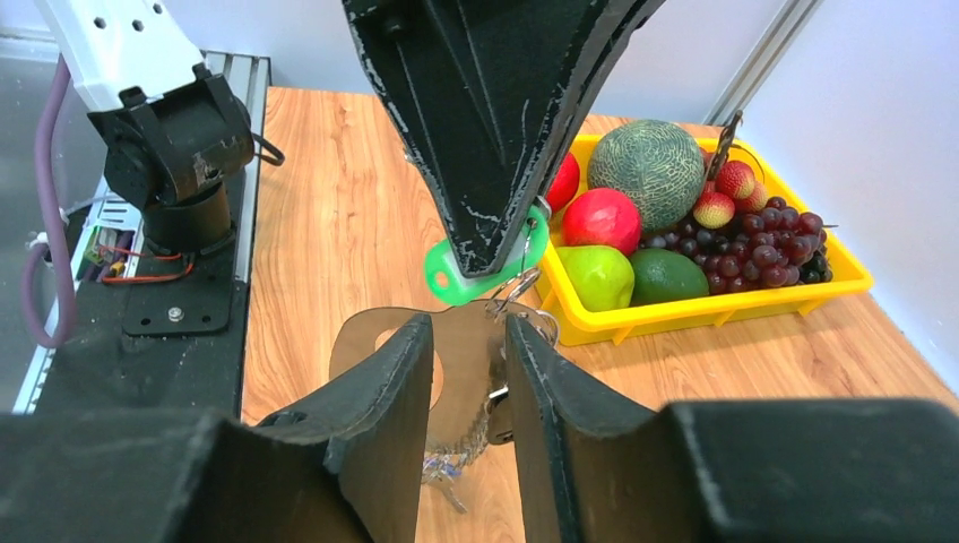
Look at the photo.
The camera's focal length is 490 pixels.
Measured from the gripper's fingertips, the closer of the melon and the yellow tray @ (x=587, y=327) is the yellow tray.
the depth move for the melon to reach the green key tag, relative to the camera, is closer
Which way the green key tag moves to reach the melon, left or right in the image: right.
